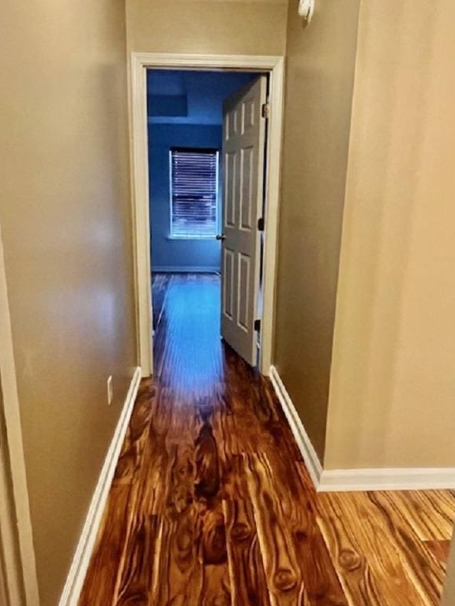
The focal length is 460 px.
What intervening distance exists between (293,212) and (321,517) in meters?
1.64

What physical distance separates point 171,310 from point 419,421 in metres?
3.44

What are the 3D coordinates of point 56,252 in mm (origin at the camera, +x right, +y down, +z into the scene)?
(-508, -150, 1350)

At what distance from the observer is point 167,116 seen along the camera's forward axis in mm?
6161

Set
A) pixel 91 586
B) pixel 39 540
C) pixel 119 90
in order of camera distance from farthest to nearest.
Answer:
1. pixel 119 90
2. pixel 91 586
3. pixel 39 540

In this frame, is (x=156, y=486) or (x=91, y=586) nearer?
(x=91, y=586)

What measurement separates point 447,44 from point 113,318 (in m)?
1.83

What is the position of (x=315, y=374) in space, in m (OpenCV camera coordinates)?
(0.42, 0.35, 2.21)

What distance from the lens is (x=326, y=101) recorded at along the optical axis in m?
2.06

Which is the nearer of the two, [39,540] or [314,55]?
[39,540]

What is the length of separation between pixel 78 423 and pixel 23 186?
88cm

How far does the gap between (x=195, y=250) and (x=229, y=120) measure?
4.01m

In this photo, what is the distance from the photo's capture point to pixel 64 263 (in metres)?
1.43

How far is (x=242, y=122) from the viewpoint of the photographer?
342 cm

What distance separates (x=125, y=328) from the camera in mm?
2686

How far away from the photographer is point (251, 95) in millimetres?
3204

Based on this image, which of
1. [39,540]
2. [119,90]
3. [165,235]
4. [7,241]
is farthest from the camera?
[165,235]

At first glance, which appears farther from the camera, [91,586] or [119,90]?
[119,90]

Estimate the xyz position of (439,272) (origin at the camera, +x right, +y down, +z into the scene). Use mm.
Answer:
(878, -128, 1913)

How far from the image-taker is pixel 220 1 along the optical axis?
276 cm

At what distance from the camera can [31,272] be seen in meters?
1.14

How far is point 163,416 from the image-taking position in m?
2.74

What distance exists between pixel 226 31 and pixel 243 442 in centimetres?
244
